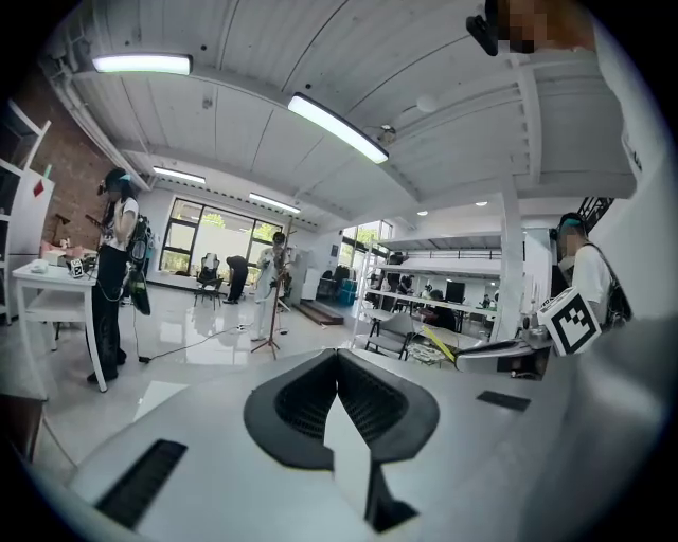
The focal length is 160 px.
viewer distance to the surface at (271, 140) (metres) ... 1.8
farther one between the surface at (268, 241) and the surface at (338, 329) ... surface at (268, 241)
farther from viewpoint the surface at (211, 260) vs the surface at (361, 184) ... surface at (211, 260)
